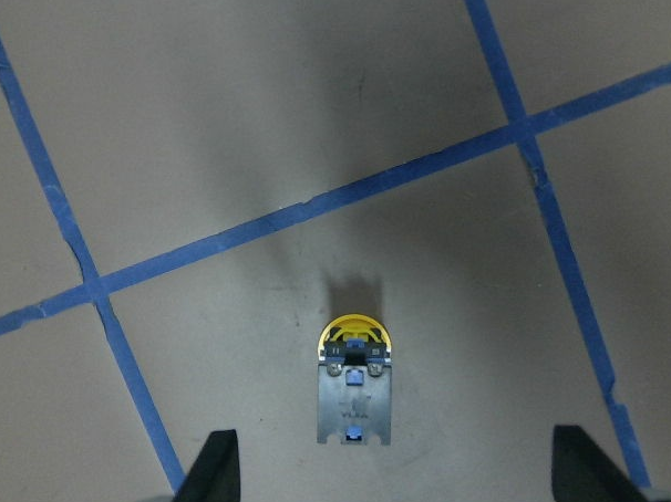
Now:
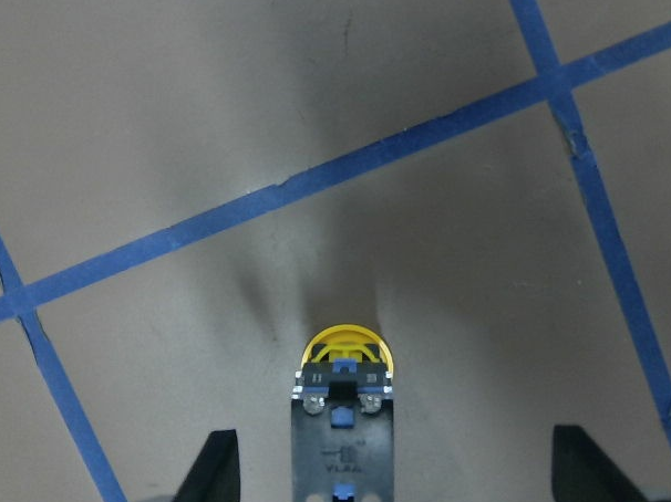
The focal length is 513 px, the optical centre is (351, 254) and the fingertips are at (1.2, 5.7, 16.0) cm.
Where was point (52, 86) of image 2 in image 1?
[129, 119]
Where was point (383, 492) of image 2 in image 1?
[383, 433]
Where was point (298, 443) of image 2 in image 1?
[322, 396]
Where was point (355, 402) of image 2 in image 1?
[364, 367]
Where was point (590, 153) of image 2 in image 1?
[549, 184]
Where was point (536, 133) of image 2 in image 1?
[507, 168]
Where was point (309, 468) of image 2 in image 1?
[329, 414]
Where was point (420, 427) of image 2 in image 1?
[411, 398]
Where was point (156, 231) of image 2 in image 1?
[207, 237]
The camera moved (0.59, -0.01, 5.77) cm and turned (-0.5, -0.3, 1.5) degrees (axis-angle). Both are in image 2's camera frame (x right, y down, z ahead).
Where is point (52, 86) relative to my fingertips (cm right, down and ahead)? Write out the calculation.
In image 1: (129, 119)
Lens distortion: small
Without the rotation = (129, 119) rotated by (0.5, 0.3, -1.5) degrees = (128, 120)
Parallax in x = 128 - 52 = 76 px
Pixels from centre = 128 - 351 = -223 px
Depth = (focal length * move right - pixels from centre * move ahead) / parallax = (513 * 0.59 - (-223) * 5.77) / 76 = (302.67 - (-1286.71)) / 76 = 1589.38 / 76 = 20.9 cm
Right of the camera = (x - centre x) * depth / focal length = (52 - 351) * 20.9 / 513 = -12.2 cm
Down from the camera = (y - centre y) * depth / focal length = (86 - 254) * 20.9 / 513 = -6.8 cm
From the fingertips = (right, down, depth) - fingertips = (-12.2, -6.8, 20.9) - (1.2, 5.7, 16.0) = (-13.4, -12.5, 4.9) cm
If I closed now, would that point be between the fingertips? no
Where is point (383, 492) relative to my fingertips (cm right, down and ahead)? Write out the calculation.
In image 1: (383, 433)
Lens distortion: small
Without the rotation = (383, 433) rotated by (0.5, 0.3, -1.5) degrees = (390, 427)
Parallax in y = 427 - 492 = -65 px
Pixels from centre = 427 - 254 = 173 px
Depth = (focal length * move down - pixels from centre * move ahead) / parallax = (513 * (-0.01) - 173 * 5.77) / (-65) = (-5.13 - 998.21) / (-65) = -1003.34 / (-65) = 15.4 cm
Right of the camera = (x - centre x) * depth / focal length = (383 - 351) * 15.4 / 513 = 1.0 cm
Down from the camera = (y - centre y) * depth / focal length = (492 - 254) * 15.4 / 513 = 7.1 cm
From the fingertips = (right, down, depth) - fingertips = (1.0, 7.1, 15.4) - (1.2, 5.7, 16.0) = (-0.2, 1.4, -0.6) cm
If I closed now, would that point be between the fingertips? maybe
